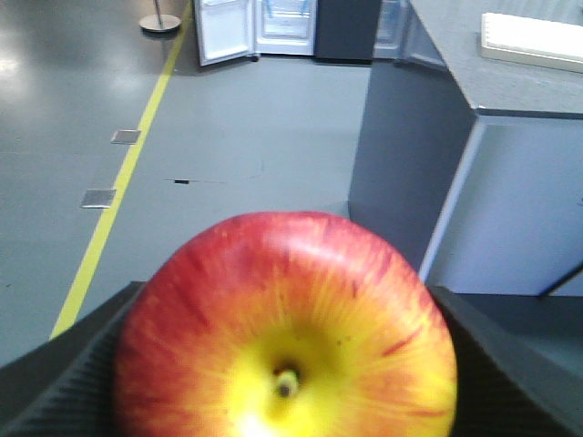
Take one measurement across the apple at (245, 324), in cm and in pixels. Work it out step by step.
Actual span ≈ 6.3 cm
Opposite edges: (124, 324), (444, 324)
Apparent span = 444 - 124 = 320 px
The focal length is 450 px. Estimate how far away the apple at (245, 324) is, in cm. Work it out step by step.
Distance from the camera = focal length * actual span / apparent span = 450 * 6.3 / 320 = 8.9 cm
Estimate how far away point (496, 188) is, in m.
1.210
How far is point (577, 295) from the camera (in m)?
1.613
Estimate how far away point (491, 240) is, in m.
1.400
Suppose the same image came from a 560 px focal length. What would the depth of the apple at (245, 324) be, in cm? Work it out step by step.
Distance from the camera = focal length * actual span / apparent span = 560 * 6.3 / 320 = 11.0 cm
